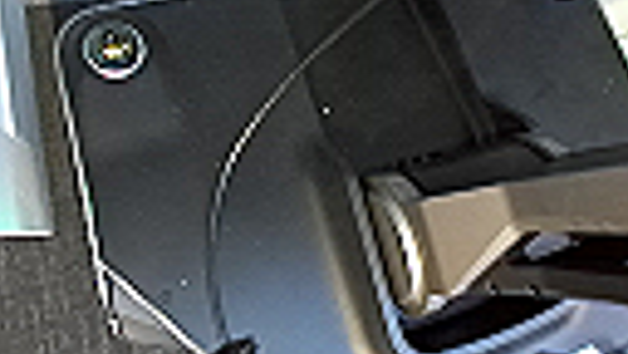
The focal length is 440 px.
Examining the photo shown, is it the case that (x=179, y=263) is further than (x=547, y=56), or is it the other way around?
(x=547, y=56)

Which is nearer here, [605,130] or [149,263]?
[149,263]

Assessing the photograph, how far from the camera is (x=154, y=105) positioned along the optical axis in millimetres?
403

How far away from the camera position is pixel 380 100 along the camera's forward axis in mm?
493

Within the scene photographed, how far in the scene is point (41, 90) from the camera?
63.8 cm

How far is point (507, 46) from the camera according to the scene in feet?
1.70

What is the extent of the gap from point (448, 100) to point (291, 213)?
24.0cm

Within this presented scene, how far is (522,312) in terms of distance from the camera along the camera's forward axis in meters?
0.42

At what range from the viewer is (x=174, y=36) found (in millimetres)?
426

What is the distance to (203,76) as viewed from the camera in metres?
0.42

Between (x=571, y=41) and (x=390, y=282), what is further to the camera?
(x=571, y=41)

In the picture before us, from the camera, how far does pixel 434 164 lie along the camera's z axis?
38.2cm

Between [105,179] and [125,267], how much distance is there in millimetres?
78

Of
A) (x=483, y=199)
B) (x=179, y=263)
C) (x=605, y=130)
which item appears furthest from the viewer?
(x=605, y=130)

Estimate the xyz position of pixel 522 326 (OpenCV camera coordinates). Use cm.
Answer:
(18.9, 13.6, 40.1)

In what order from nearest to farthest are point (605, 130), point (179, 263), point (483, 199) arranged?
point (483, 199), point (179, 263), point (605, 130)

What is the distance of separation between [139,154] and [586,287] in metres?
0.35

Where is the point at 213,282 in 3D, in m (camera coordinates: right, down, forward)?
(-0.087, 0.091, 0.378)

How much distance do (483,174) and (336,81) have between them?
7.86 inches

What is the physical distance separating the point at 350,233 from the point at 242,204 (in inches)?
3.98

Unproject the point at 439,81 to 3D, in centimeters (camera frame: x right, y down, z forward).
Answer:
(14.7, -11.3, 51.9)

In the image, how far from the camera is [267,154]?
417 millimetres

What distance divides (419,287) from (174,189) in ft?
0.74
